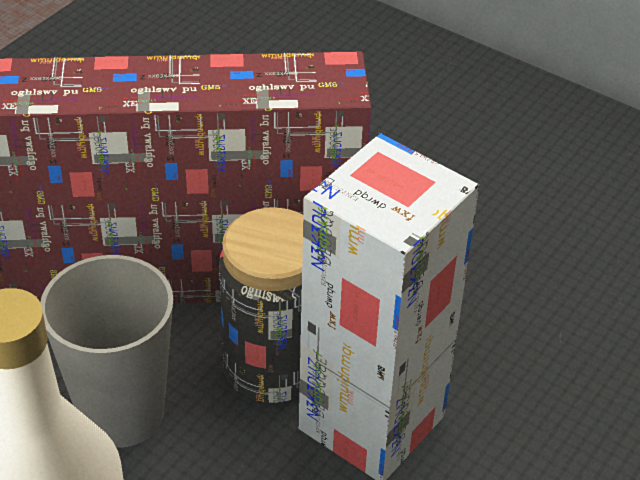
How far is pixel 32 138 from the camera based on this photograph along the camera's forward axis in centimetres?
83.1

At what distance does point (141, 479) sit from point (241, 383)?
0.092 m

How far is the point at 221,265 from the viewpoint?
829 millimetres

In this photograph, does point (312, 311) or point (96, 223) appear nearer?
point (312, 311)

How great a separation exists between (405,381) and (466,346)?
15.1 cm

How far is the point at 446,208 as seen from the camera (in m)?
0.718

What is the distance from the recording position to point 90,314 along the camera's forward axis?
0.849m

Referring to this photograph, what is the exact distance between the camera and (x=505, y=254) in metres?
0.994

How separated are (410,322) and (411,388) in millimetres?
71

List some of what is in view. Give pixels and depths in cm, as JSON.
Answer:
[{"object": "jar", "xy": [262, 303], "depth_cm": 81.1}, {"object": "cup", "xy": [107, 320], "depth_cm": 85.8}]

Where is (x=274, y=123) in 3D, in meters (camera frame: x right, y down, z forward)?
(-0.029, -0.075, 0.835)

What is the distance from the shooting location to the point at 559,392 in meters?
0.901

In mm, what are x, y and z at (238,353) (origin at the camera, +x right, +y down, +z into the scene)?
(-54, 75, 857)

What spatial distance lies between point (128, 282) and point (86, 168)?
8.1cm

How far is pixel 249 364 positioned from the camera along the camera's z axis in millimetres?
858

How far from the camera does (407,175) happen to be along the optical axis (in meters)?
0.736

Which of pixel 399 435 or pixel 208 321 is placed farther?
pixel 208 321

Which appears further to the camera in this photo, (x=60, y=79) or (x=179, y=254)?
(x=179, y=254)
